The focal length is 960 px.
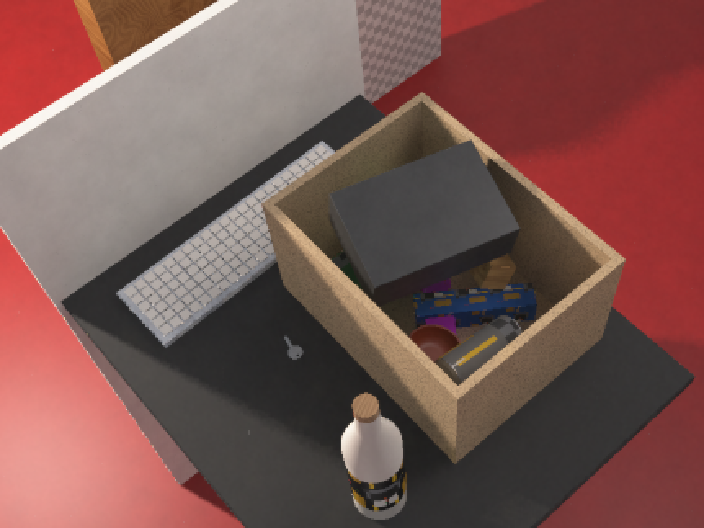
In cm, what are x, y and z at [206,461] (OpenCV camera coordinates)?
(-20.9, 28.5, 138.6)

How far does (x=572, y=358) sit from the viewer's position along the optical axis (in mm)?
1405

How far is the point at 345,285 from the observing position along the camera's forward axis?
1269 mm

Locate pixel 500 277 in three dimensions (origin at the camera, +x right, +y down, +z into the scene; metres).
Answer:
(0.220, 0.019, 1.418)

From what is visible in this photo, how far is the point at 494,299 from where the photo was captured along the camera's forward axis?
143.2 cm

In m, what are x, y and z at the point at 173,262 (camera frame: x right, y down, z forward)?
(-0.285, -0.002, 1.556)

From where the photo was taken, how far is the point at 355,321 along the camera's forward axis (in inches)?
52.18

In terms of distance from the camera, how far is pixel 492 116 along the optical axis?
2.794m

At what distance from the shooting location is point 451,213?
1.292 meters

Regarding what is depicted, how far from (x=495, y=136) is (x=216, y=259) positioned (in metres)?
1.398

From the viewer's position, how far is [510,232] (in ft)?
4.208

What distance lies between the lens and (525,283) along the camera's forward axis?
144.2 cm

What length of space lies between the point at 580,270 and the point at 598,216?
129.1 cm

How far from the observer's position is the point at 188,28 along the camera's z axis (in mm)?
1371

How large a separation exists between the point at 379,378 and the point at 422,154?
37.0 cm
